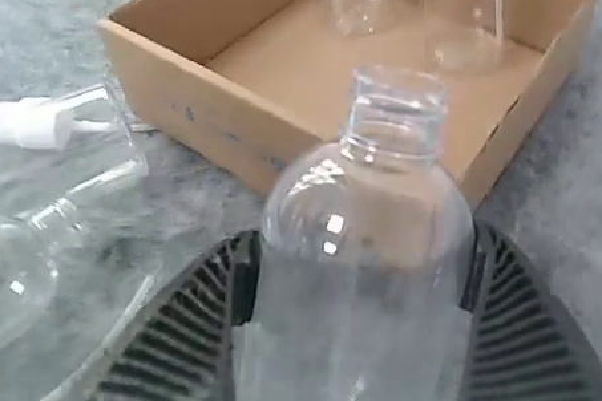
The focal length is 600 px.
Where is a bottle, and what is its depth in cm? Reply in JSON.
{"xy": [366, 225], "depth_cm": 11.4}
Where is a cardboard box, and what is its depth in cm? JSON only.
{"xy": [230, 57], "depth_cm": 30.4}
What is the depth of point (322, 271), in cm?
11.4
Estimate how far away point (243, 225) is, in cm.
23.5
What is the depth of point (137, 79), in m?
0.243
